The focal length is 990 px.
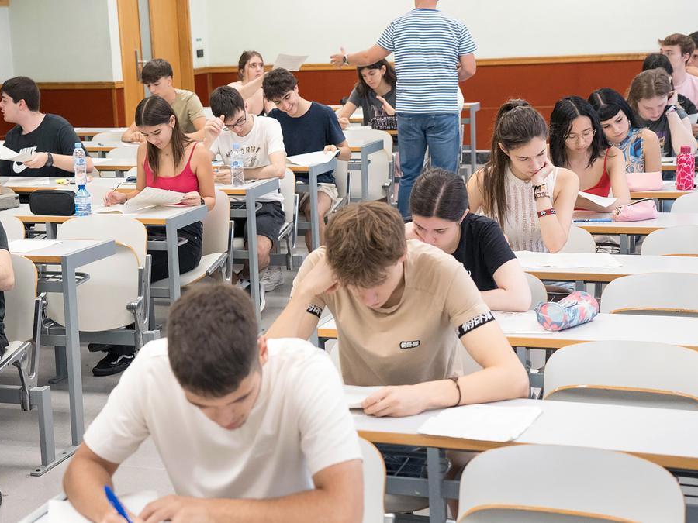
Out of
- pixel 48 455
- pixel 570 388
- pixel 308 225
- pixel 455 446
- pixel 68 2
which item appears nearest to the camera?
pixel 455 446

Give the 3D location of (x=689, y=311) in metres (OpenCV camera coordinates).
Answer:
(1.09, 0.16, 3.22)

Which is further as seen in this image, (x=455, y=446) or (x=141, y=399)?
(x=455, y=446)

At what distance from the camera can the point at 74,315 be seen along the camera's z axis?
3771 mm

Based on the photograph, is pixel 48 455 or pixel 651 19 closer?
pixel 48 455

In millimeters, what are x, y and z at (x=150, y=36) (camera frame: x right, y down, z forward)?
(-2209, -2498, 10892)

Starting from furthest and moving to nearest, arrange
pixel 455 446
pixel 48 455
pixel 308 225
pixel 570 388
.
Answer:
pixel 308 225 → pixel 48 455 → pixel 570 388 → pixel 455 446

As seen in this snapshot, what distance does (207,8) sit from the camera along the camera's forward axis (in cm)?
1193

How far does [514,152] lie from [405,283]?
1.55 meters

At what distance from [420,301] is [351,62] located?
4.39 meters

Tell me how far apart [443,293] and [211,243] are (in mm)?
2899

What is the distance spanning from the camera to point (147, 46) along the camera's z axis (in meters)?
10.9

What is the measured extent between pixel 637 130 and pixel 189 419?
4.11m

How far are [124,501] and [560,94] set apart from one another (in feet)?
32.9

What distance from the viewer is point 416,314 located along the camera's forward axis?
2452mm

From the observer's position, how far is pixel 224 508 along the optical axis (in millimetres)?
1638

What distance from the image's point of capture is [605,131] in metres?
4.87

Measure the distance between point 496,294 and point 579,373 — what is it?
570 millimetres

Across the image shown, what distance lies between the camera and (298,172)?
20.4 ft

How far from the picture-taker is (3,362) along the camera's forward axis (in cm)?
347

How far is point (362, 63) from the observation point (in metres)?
6.59

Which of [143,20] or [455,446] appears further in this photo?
[143,20]

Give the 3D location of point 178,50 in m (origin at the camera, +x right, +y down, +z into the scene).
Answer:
(-2.01, -2.49, 11.58)
